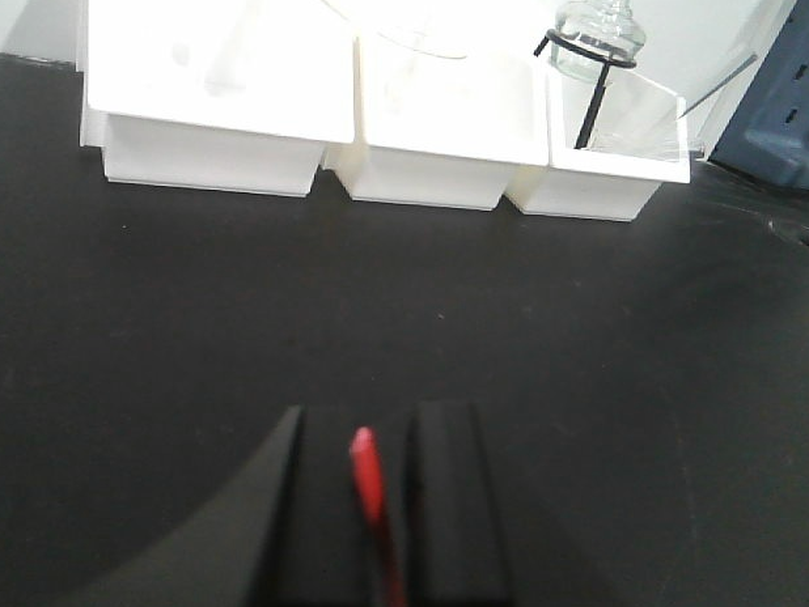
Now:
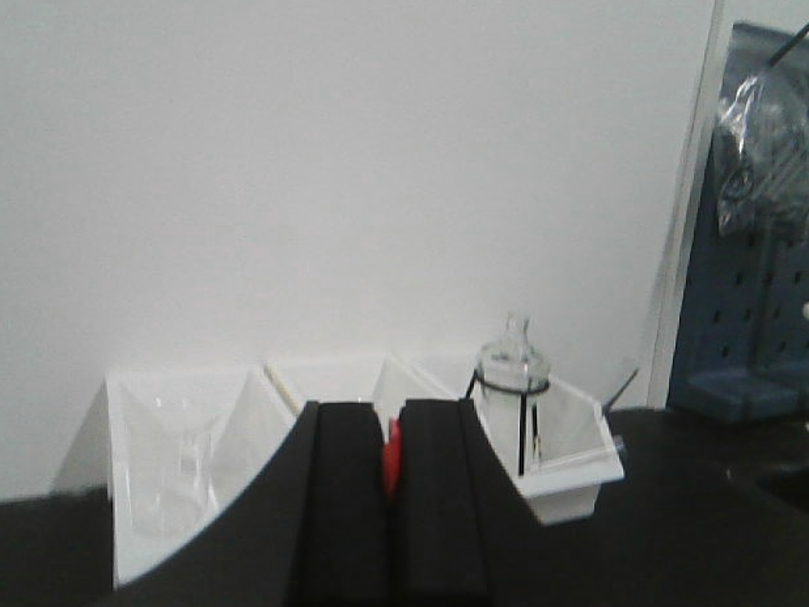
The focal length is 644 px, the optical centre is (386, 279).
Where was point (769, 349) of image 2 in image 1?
out of view
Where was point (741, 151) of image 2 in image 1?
out of view
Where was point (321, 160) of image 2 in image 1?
out of view
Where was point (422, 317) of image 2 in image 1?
out of view
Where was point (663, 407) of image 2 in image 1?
[705, 159]
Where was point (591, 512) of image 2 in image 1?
[632, 216]
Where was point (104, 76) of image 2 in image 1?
out of view
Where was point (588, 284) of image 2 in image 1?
out of view
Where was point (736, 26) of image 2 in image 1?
out of view
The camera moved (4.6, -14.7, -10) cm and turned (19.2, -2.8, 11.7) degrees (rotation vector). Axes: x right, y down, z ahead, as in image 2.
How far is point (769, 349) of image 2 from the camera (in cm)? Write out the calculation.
Same point in image 1: out of view, so can't triangulate
Depth ≈ 104.7 cm
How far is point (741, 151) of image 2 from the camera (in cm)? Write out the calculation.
Same point in image 1: out of view, so can't triangulate
Depth ≈ 85.8 cm
